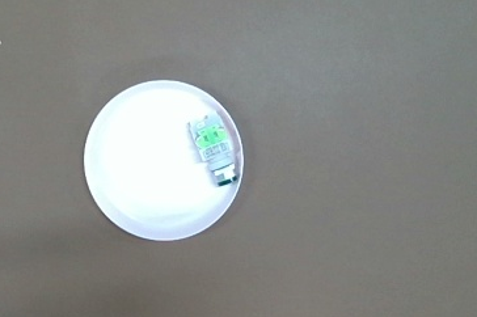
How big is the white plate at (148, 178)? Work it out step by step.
Actual size ≈ 18.3 cm
Edges: (163, 81), (163, 240)
Size in pixels = 240 − 81 = 159 px
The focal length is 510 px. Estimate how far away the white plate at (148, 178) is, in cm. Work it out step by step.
Depth = focal length × actual size ÷ size in pixels = 510 × 18.3 ÷ 159 = 58.7 cm
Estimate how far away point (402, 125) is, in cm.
58.4
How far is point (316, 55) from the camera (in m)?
0.57
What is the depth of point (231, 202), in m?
0.59
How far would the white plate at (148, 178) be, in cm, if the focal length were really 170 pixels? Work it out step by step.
Depth = focal length × actual size ÷ size in pixels = 170 × 18.3 ÷ 159 = 19.6 cm
